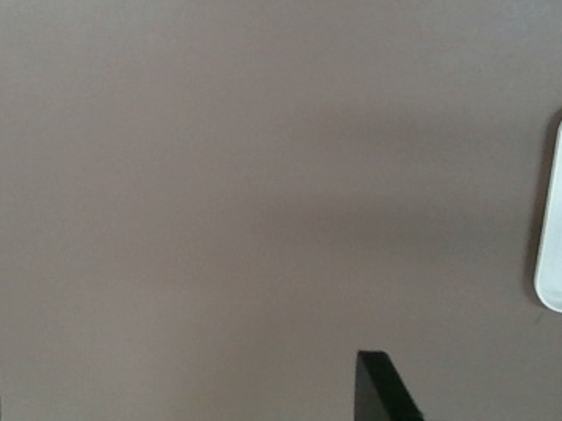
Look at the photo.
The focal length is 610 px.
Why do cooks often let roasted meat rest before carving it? Resting helps the meat hold on to its juices, so less runs out when it's cut.
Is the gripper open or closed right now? Can't tell from this view
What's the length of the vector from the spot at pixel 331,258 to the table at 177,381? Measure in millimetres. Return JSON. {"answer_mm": 216}
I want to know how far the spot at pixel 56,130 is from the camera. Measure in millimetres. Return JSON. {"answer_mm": 582}
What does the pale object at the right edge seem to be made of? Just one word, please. Plastic
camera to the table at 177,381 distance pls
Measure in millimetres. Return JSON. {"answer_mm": 669}
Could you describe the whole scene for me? Most of the view is a plain, smooth, grayish-brown surface with soft shadows across it. A white object with rounded corners is partly visible at the right edge, and a dark, angular piece pokes in from the bottom.
